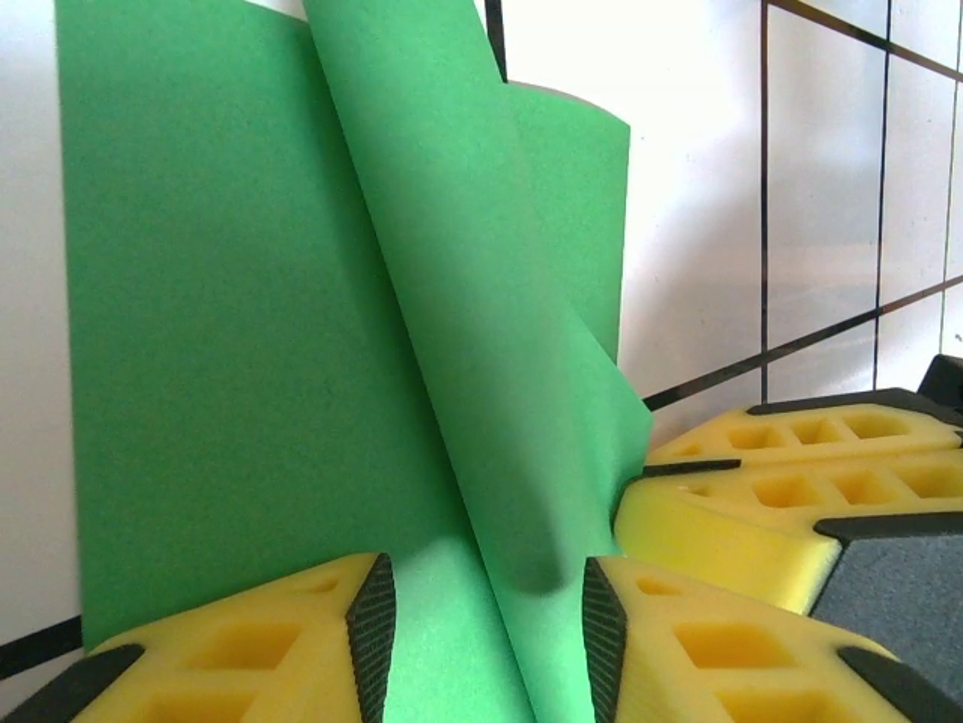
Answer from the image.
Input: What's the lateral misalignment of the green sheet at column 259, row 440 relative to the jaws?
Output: Left: 3.1 centimetres
